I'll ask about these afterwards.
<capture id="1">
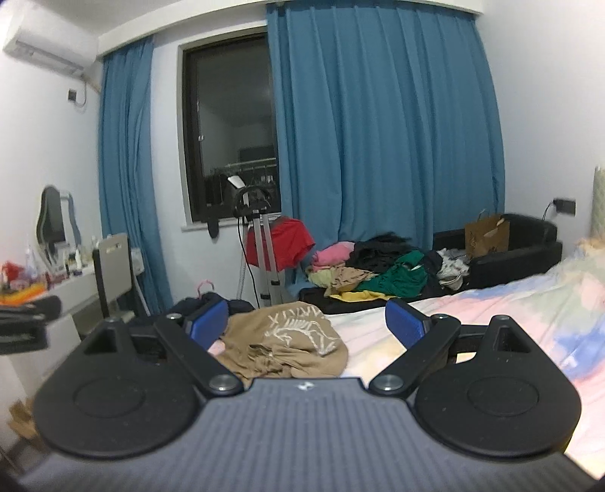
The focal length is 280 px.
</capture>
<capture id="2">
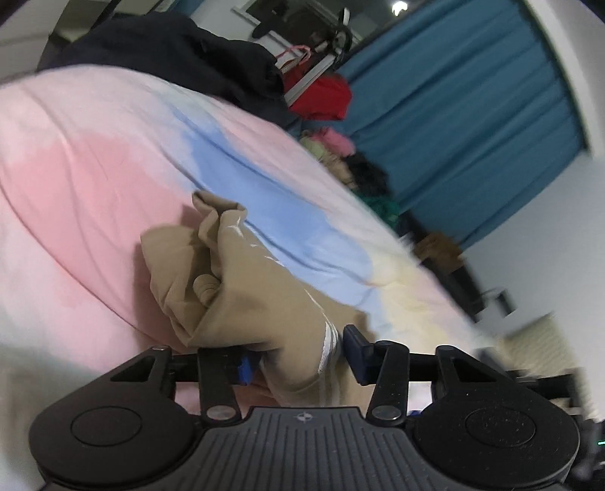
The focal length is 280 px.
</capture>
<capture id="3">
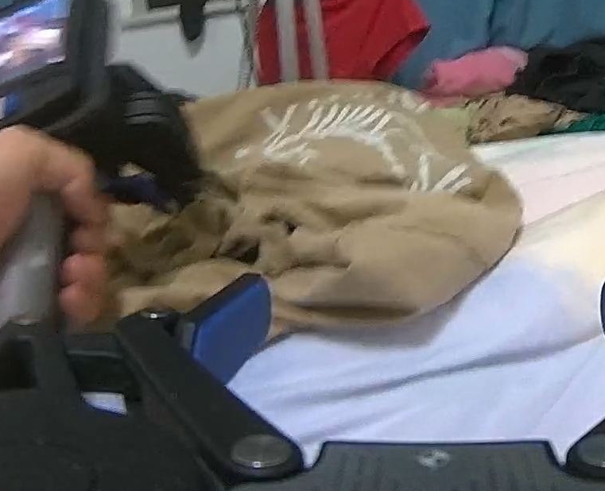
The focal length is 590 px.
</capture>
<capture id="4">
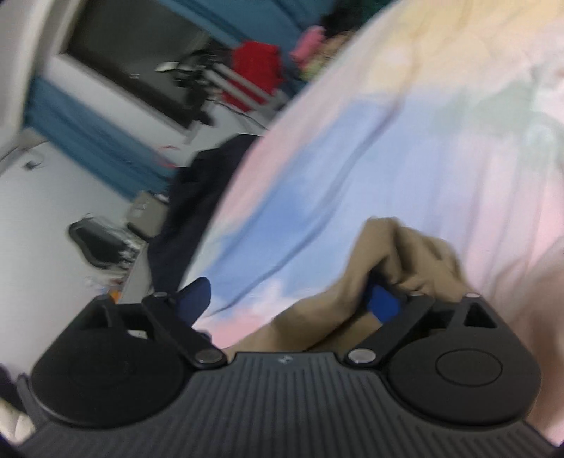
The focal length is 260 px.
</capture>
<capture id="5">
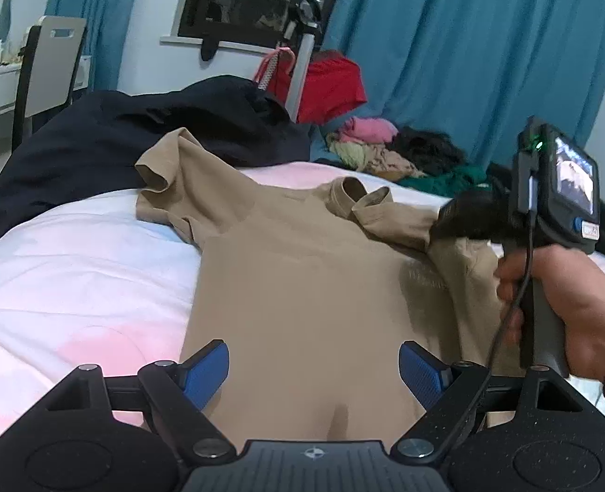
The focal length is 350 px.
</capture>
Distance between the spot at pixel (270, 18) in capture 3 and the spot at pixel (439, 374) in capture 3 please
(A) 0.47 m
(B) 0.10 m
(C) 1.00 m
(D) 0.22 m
(C) 1.00 m
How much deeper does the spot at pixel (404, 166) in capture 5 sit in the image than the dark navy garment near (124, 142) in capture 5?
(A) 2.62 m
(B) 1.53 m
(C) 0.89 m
(C) 0.89 m
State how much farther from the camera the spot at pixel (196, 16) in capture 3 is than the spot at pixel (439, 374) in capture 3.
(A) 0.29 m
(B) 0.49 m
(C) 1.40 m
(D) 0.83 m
(C) 1.40 m
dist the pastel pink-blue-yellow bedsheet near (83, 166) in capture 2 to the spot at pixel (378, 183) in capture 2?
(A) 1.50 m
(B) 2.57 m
(A) 1.50 m
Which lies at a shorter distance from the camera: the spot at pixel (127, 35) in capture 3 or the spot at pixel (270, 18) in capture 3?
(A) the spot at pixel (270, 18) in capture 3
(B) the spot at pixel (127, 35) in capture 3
(A) the spot at pixel (270, 18) in capture 3
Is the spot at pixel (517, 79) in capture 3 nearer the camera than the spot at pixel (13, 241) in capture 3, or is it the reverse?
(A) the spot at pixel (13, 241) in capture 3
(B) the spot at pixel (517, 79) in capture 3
(A) the spot at pixel (13, 241) in capture 3
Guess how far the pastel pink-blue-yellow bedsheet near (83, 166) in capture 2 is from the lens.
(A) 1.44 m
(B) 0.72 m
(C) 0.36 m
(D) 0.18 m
(D) 0.18 m
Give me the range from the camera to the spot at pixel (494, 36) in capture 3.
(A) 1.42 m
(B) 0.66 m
(A) 1.42 m
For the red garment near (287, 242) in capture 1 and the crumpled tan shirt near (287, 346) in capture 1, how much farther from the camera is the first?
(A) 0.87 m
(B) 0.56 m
(A) 0.87 m
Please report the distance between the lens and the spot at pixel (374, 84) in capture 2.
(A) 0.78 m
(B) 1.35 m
(B) 1.35 m
